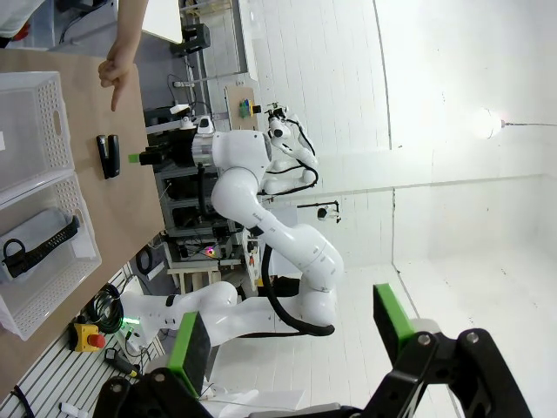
1. What's the camera depth reading for pixel (x=167, y=178)?
248 cm
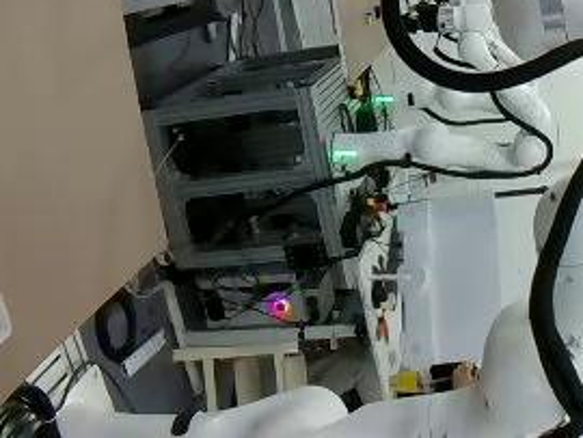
2. What's the camera depth reading for pixel (x=199, y=93)?
272 cm
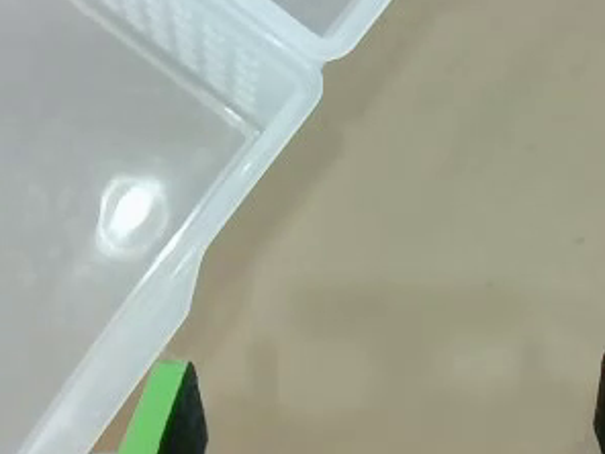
3. What's the camera depth reading for pixel (x=561, y=19)?
27 cm
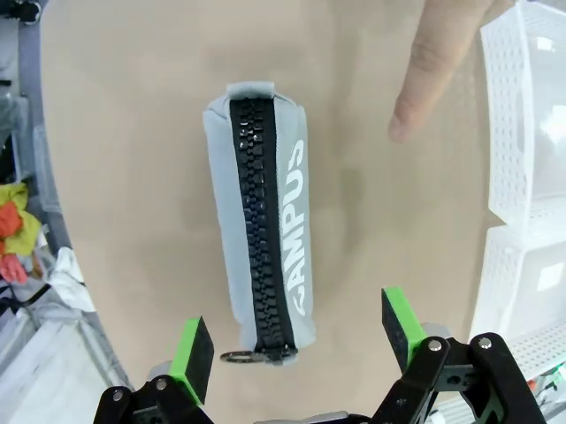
4. What's the camera depth reading for pixel (x=279, y=311)?
21 cm
